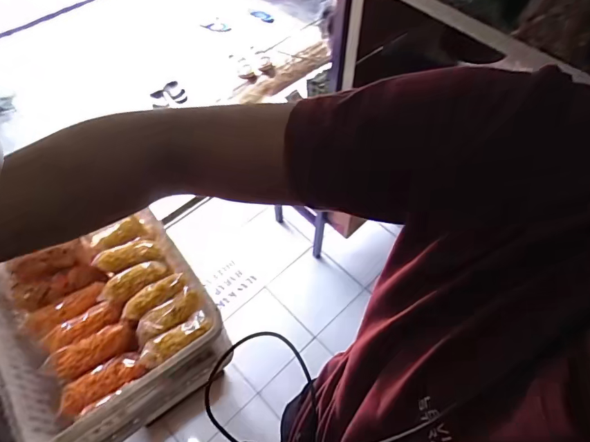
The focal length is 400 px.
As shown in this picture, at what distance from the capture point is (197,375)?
3.095 ft

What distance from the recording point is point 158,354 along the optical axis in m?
0.81

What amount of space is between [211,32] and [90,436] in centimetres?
239.9

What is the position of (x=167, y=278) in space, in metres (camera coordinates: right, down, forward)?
(-0.293, 0.133, 0.922)

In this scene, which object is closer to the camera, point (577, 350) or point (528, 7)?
point (577, 350)

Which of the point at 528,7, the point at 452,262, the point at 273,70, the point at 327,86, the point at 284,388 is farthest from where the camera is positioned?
the point at 273,70

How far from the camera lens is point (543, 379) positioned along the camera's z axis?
206 mm

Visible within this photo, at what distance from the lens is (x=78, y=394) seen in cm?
87.0

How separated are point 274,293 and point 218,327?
80.6 centimetres

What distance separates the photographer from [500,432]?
22.2cm

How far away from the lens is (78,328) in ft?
3.13

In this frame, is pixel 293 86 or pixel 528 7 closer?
pixel 528 7

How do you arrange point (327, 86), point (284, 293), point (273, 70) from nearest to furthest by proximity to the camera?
point (327, 86)
point (284, 293)
point (273, 70)

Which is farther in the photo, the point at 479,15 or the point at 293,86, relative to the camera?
the point at 293,86

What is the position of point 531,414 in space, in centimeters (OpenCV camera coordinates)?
(12.3, 10.1, 20.7)

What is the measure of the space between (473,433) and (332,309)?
4.501 feet

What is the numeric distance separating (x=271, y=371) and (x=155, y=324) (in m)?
0.71

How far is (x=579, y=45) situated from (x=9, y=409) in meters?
1.15

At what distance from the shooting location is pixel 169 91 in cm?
219.4

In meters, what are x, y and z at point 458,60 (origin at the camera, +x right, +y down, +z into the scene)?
(0.419, -0.412, 1.026)

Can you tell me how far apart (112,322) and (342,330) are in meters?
0.87

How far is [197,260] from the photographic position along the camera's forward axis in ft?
5.49

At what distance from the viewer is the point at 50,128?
2.27 metres
